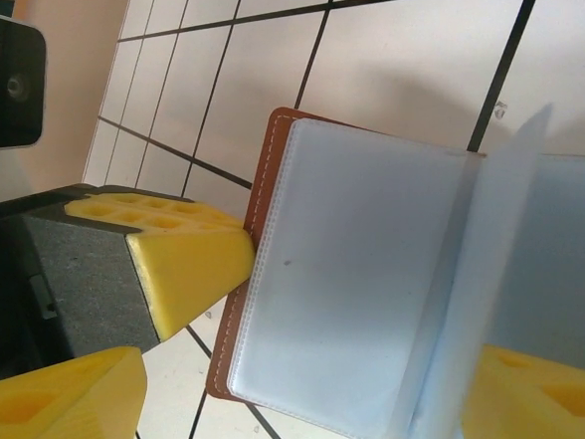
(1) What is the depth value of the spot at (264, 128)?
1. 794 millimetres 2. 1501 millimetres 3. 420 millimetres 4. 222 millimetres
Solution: 4.
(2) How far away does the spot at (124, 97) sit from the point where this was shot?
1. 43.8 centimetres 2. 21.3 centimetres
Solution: 1.
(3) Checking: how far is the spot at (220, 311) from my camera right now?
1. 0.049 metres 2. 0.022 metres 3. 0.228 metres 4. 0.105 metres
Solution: 3.
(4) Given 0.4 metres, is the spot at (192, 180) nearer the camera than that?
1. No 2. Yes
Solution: 2.
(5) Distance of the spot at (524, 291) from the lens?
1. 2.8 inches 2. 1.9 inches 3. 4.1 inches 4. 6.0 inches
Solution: 3.
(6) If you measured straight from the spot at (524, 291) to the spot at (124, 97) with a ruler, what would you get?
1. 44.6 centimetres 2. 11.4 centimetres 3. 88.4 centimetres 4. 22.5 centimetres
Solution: 1.
